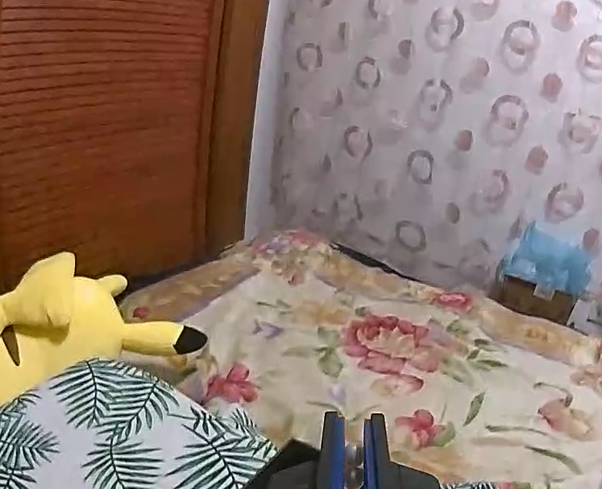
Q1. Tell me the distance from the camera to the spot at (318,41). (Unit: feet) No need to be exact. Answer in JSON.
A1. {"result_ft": 7}

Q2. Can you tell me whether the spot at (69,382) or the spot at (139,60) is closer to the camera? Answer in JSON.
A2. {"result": "spot at (69,382)"}

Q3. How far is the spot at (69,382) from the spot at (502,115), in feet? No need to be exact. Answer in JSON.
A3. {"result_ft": 6}

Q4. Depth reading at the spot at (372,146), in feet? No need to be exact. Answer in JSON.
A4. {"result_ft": 7}

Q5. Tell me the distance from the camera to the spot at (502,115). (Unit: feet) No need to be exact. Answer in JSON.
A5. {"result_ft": 6}

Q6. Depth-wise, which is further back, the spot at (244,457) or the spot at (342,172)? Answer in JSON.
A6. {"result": "spot at (342,172)"}

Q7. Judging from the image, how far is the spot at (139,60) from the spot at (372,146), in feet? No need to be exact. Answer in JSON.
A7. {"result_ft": 4}

